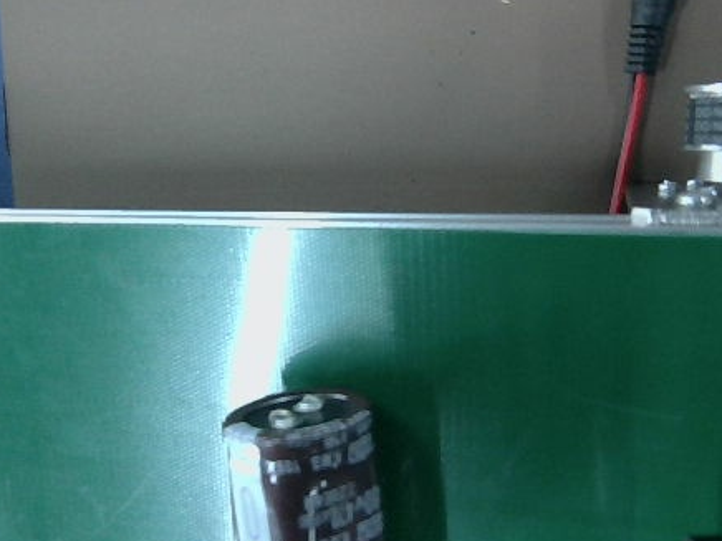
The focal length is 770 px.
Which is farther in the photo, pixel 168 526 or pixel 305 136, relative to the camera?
pixel 305 136

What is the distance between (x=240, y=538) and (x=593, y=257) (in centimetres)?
9.4

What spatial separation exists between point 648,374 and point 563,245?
0.104 feet

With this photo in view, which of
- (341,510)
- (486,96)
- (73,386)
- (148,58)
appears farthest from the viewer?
(148,58)

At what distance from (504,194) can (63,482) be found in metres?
0.140

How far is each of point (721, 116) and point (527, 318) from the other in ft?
0.199

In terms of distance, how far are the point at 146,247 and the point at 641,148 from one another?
0.131m

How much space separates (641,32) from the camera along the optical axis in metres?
0.194

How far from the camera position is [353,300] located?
17.0 cm

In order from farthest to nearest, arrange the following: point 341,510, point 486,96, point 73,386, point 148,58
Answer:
point 148,58, point 486,96, point 73,386, point 341,510

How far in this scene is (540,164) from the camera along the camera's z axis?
0.213m

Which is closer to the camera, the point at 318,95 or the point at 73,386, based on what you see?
the point at 73,386

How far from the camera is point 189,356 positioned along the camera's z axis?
18.4cm

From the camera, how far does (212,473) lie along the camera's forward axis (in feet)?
0.614

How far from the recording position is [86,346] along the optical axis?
19.1 cm

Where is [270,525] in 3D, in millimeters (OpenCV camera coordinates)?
(-18, 52, 156)

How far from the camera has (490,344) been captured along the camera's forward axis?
0.537ft

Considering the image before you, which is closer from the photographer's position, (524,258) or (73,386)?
(524,258)

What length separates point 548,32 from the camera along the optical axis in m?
0.207

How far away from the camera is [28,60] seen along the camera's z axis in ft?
0.835

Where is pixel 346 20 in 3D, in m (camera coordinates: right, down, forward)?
(-0.004, -0.073, 0.222)

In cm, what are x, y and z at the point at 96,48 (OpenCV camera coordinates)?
(-8.4, -7.1, 24.7)

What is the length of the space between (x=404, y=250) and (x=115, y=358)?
0.078 meters
